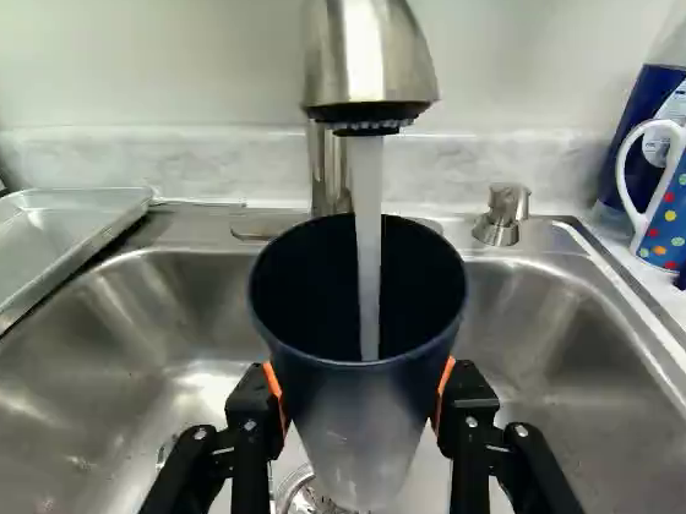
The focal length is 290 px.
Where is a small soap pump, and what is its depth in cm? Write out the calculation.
Position in the image: (505, 214)
Edge pixels: (491, 245), (515, 184)
Span in the image = sqrt((515 - 491)**2 + (245 - 184)**2) = 66 px
True span ~ 6.9 cm
Depth = focal length * true span / span in the image = 290 * 6.9 / 66 = 30.3 cm
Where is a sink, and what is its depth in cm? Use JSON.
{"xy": [91, 323], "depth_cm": 30.8}
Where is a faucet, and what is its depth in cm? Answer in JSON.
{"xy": [370, 65], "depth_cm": 9.0}
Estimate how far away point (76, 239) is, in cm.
34.6
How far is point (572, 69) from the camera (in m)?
0.33
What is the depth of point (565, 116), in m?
0.36
